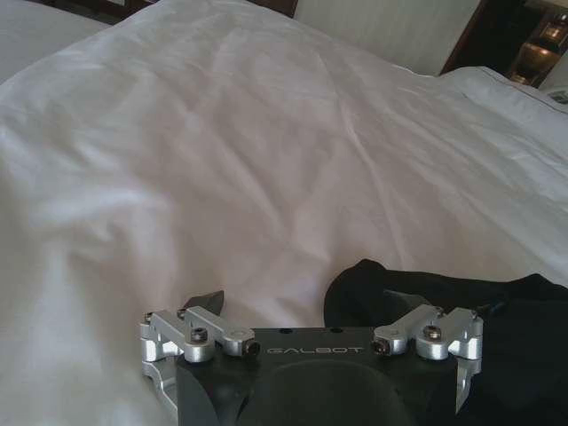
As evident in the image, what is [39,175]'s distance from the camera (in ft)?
0.783

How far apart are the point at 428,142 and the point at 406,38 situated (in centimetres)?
303.4

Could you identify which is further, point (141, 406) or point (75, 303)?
point (75, 303)

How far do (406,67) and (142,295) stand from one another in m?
3.599

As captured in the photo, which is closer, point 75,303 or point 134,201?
point 75,303

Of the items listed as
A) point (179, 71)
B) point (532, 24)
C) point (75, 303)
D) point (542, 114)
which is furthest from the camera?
point (532, 24)

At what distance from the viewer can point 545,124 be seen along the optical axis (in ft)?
3.225

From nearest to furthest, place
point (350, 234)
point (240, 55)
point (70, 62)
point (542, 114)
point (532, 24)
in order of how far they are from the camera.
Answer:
point (350, 234) < point (70, 62) < point (240, 55) < point (542, 114) < point (532, 24)

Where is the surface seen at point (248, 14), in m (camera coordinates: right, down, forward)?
(-0.109, -0.588, 1.000)

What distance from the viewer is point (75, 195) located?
23.4 cm

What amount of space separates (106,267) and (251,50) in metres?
0.608

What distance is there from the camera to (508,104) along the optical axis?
1123 mm

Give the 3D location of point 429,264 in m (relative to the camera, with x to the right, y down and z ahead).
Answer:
(0.126, 0.041, 0.305)

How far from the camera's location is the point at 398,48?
3.152m

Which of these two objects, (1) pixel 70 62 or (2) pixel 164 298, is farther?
(1) pixel 70 62

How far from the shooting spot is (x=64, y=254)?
0.643 feet

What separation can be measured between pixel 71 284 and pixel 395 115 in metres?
0.613

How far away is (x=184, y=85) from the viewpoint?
439mm

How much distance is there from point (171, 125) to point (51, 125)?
3.92 inches

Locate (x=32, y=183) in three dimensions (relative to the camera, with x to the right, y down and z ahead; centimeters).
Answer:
(-16.9, -2.4, 23.1)

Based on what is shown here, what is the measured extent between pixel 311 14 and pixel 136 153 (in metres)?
3.148

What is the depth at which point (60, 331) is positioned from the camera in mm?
162

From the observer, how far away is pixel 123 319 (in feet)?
0.576
